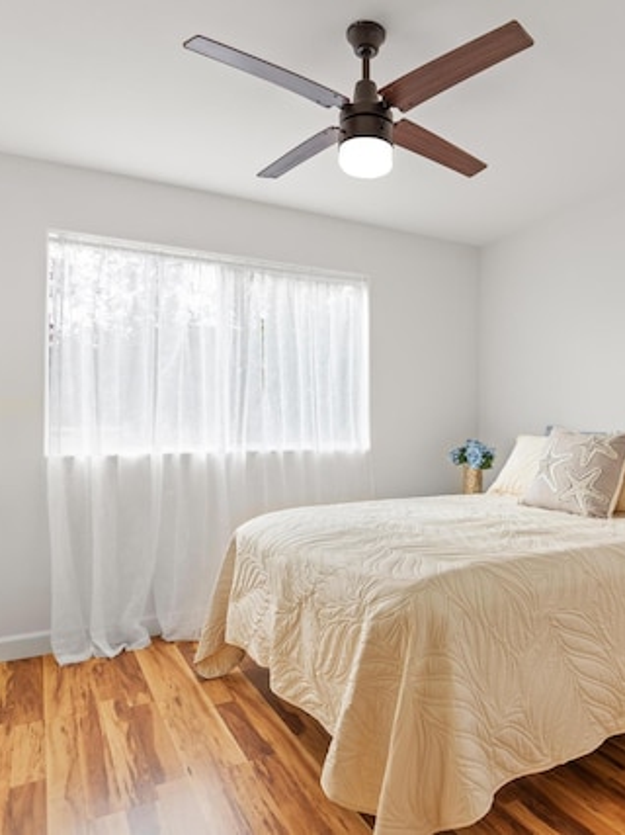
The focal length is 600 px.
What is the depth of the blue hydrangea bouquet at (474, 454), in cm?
397.9
